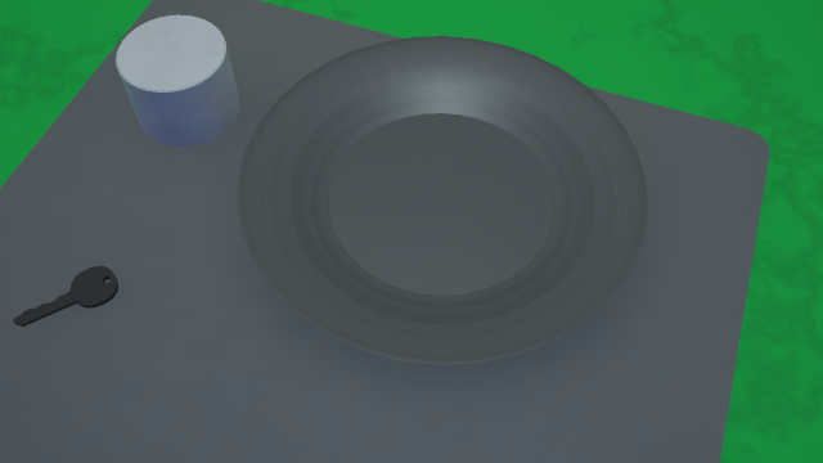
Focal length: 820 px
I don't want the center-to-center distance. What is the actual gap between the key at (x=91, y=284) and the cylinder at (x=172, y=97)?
3.3 inches.
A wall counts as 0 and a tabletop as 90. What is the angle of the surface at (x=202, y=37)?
90 deg.
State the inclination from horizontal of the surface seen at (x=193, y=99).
90 deg.
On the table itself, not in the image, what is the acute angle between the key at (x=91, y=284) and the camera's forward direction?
60 deg.
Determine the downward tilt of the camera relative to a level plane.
56 deg.
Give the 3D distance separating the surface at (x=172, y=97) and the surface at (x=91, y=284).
4.2 inches.
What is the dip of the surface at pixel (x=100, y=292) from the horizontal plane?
1 deg.
